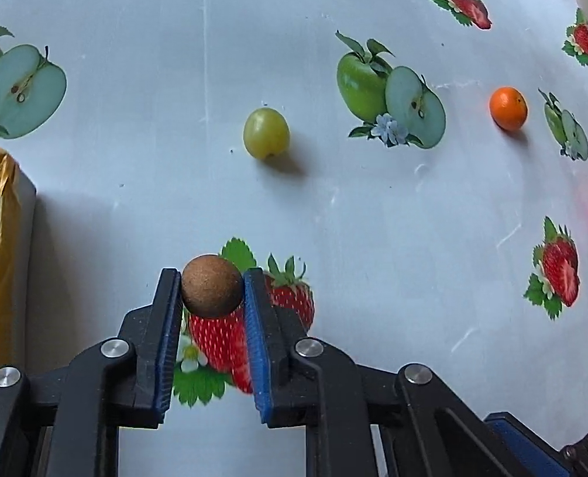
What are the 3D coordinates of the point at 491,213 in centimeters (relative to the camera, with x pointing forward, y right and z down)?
(22.8, 14.2, -1.2)

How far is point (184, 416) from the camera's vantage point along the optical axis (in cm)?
14.4

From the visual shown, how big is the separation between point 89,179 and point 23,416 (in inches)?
5.09

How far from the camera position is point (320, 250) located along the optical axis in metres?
0.186

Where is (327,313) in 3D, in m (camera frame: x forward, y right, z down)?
(0.178, 0.018, 0.037)

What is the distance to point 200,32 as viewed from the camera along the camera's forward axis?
18.0 cm

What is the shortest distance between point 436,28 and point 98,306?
322mm

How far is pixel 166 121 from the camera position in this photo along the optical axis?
0.171m

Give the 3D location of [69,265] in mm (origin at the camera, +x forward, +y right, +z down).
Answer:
(144, -102, 15)

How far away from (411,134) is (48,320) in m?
0.234

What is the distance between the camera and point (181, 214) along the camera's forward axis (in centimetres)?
16.7

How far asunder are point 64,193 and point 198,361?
0.343 ft

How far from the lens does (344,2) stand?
0.221 m

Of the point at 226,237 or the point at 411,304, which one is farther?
the point at 411,304

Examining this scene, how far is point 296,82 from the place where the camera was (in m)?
0.198

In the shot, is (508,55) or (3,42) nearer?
(3,42)

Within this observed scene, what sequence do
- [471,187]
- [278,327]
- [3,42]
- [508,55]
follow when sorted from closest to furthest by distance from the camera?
[278,327] < [3,42] < [471,187] < [508,55]

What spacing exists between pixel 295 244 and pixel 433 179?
0.349 feet

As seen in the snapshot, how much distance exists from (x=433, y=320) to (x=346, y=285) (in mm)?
60

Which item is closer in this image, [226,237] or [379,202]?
[226,237]

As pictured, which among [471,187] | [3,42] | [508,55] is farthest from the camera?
[508,55]

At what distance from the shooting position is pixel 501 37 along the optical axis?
0.969ft

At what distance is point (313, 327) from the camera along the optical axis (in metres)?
0.174
